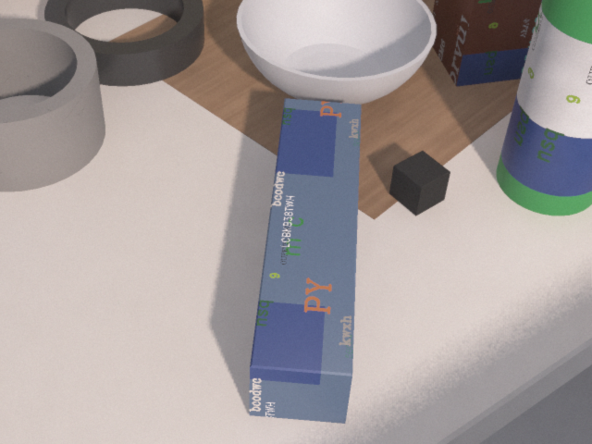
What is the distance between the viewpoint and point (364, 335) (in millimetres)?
435

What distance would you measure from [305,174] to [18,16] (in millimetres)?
275

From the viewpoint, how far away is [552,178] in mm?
480

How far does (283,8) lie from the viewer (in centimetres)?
58.7

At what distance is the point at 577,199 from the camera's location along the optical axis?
491mm

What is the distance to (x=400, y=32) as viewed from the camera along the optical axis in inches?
22.82

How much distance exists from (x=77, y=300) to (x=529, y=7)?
31.7 cm

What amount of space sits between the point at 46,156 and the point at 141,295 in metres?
0.100

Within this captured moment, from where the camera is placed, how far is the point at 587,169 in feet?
1.560

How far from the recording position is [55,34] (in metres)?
0.517

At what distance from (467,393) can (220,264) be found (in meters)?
0.140

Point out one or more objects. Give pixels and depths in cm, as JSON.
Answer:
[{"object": "bowl", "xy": [337, 45], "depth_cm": 59.6}]

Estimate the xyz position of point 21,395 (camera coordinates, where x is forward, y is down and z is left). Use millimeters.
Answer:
(403, 78, 123)

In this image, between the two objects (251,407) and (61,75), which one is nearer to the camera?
(251,407)

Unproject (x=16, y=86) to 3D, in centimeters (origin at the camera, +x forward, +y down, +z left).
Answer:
(54.7, -8.2, 17.0)

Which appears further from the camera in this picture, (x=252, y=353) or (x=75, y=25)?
(x=75, y=25)

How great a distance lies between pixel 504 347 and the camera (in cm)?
43.3

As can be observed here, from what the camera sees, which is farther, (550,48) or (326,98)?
(326,98)
